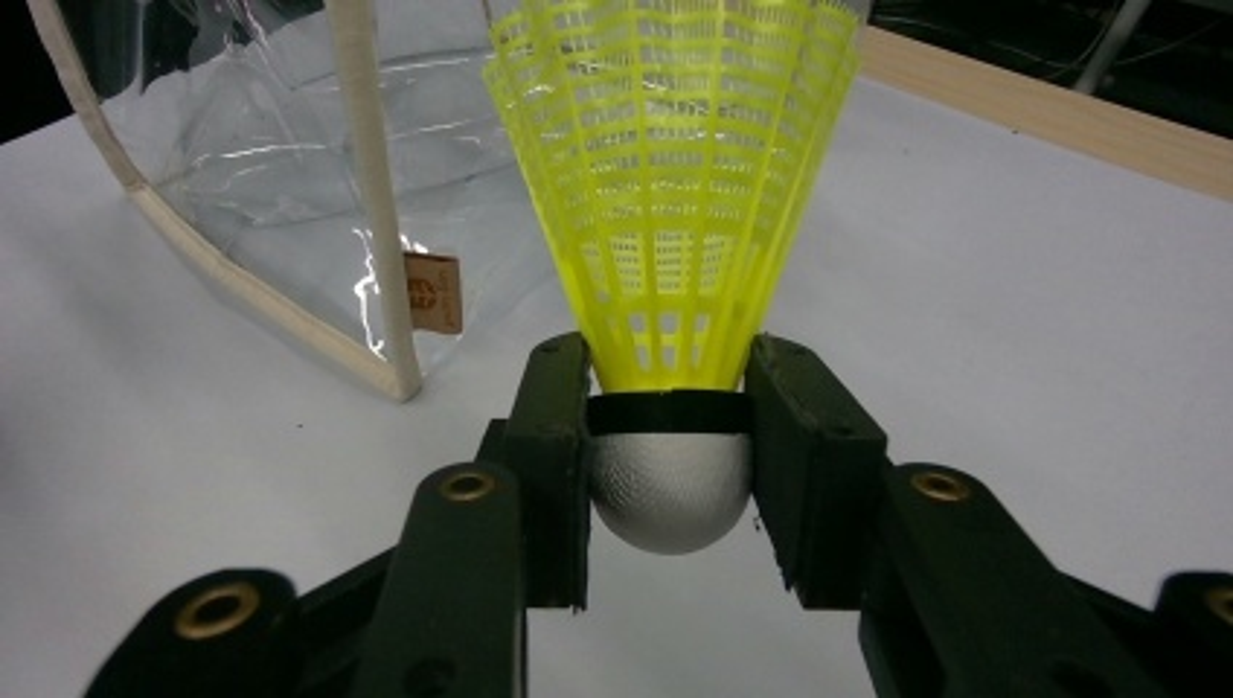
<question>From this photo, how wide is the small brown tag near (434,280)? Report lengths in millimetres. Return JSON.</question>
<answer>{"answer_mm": 18}</answer>
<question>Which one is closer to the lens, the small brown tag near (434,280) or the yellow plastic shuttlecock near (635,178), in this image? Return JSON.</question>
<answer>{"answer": "yellow plastic shuttlecock"}</answer>
